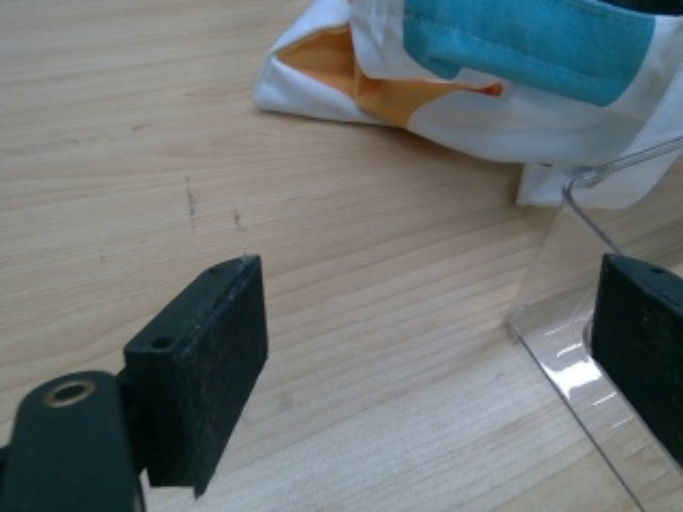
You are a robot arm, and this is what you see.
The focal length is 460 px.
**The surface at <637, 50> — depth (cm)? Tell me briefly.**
From where the picture was taken, the surface at <637, 50> is about 15.4 centimeters away.

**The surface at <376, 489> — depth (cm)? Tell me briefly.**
From where the picture was taken, the surface at <376, 489> is about 16.0 centimeters away.

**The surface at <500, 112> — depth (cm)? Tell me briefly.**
From where the picture was taken, the surface at <500, 112> is about 20.6 centimeters away.

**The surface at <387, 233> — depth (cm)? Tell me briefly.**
From where the picture was taken, the surface at <387, 233> is about 23.2 centimeters away.

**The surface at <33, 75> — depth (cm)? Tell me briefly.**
From where the picture was taken, the surface at <33, 75> is about 31.9 centimeters away.

